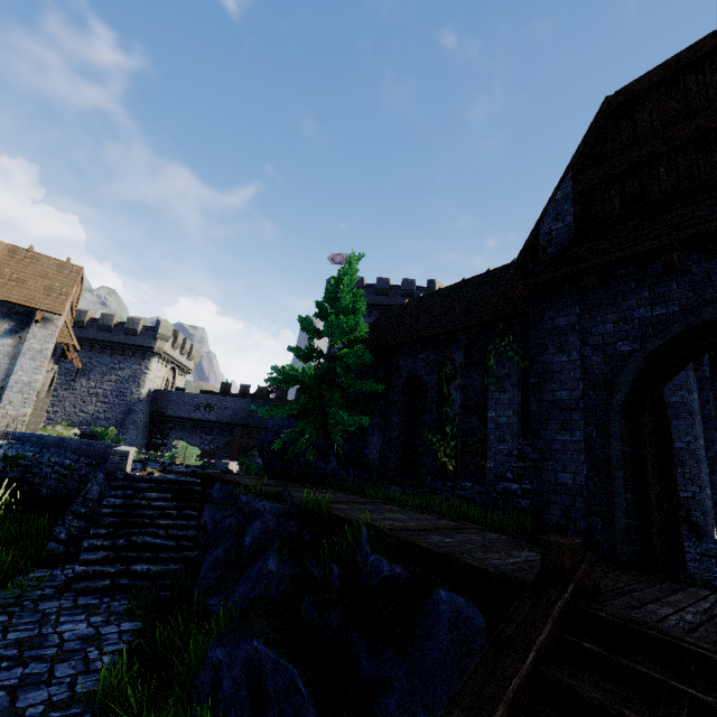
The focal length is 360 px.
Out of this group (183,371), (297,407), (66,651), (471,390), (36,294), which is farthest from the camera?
(183,371)

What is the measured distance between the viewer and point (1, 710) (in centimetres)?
402

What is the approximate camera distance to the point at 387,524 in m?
6.68

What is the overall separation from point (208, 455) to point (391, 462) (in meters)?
24.5

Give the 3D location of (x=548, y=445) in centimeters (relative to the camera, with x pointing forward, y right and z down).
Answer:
(673, 356, 163)

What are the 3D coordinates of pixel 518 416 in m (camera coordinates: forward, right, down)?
(10.34, 4.61, 1.66)

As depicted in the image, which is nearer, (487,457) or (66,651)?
(66,651)

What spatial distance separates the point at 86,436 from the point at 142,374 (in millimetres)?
7245

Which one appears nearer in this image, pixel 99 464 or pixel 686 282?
pixel 686 282

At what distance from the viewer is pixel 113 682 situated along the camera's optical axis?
4676 millimetres

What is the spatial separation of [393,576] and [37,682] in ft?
15.5

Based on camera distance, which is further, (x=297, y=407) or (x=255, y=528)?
(x=297, y=407)

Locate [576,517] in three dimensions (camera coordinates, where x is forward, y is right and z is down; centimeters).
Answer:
(607, 369, 269)

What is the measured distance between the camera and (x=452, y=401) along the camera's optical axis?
1231 cm

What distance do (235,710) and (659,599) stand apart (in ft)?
15.5

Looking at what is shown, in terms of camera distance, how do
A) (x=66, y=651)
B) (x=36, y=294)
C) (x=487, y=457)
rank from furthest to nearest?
(x=36, y=294)
(x=487, y=457)
(x=66, y=651)

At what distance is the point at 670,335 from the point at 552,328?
194cm

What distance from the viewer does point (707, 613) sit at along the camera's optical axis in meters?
3.78

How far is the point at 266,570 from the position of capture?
514cm

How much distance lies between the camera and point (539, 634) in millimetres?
3193

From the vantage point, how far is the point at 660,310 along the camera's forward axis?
19.4 ft

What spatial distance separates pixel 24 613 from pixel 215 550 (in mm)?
3045

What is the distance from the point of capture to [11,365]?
15.7 metres
